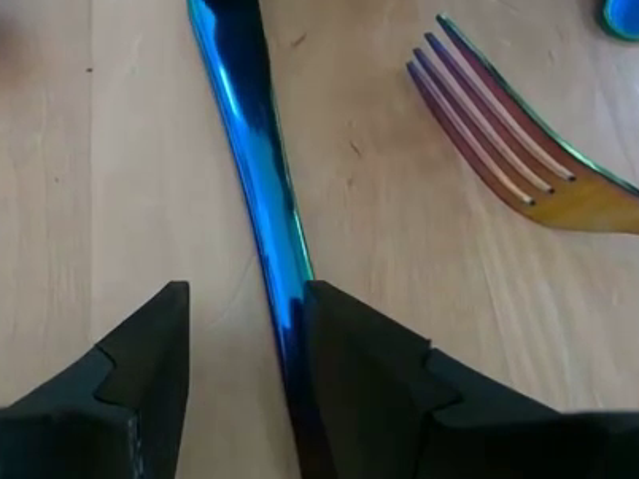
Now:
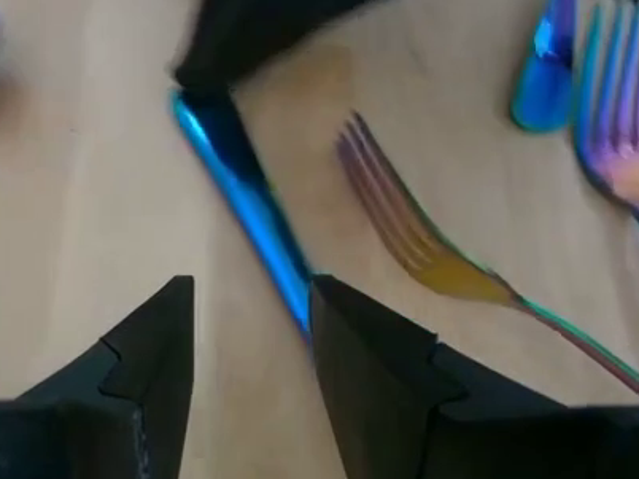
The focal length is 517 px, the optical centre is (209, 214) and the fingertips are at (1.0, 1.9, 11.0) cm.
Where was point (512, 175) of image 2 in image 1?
[612, 90]
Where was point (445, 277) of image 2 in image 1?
[565, 206]
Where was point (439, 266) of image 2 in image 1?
[560, 193]
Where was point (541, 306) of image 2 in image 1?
out of view
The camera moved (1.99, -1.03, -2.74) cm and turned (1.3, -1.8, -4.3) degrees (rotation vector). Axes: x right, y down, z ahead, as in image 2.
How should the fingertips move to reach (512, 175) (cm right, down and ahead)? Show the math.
In image 1: (612, 90)
Lens distortion: small
Corrected for the turn = (612, 90) rotated by (-1.3, 1.8, 4.3) degrees = (645, 131)
Disparity in x = 645 - 512 = 133 px
Pixels from centre = 645 - 209 = 436 px
Depth = (focal length * move right - pixels from centre * move ahead) / disparity = (517 * 1.99 - 436 * (-2.74)) / 133 = (1028.83 - (-1194.64)) / 133 = 2223.47 / 133 = 16.7 cm
Right of the camera = (x - centre x) * depth / focal length = (512 - 209) * 16.7 / 517 = 9.8 cm
Down from the camera = (y - centre y) * depth / focal length = (175 - 214) * 16.7 / 517 = -1.3 cm
From the fingertips = (right, down, depth) - fingertips = (9.8, -1.3, 16.7) - (1.0, 1.9, 11.0) = (8.8, -3.2, 5.7) cm
Between the fingers? no
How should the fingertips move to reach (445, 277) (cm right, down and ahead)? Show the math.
In image 1: (565, 206)
Lens distortion: small
Corrected for the turn = (565, 206) rotated by (-1.3, 1.8, 4.3) degrees = (589, 246)
Disparity in x = 589 - 445 = 144 px
Pixels from centre = 589 - 209 = 380 px
Depth = (focal length * move right - pixels from centre * move ahead) / disparity = (517 * 1.99 - 380 * (-2.74)) / 144 = (1028.83 - (-1041.2)) / 144 = 2070.03 / 144 = 14.4 cm
Right of the camera = (x - centre x) * depth / focal length = (445 - 209) * 14.4 / 517 = 6.6 cm
Down from the camera = (y - centre y) * depth / focal length = (277 - 214) * 14.4 / 517 = 1.8 cm
From the fingertips = (right, down, depth) - fingertips = (6.6, 1.8, 14.4) - (1.0, 1.9, 11.0) = (5.6, -0.1, 3.4) cm
Between the fingers? no
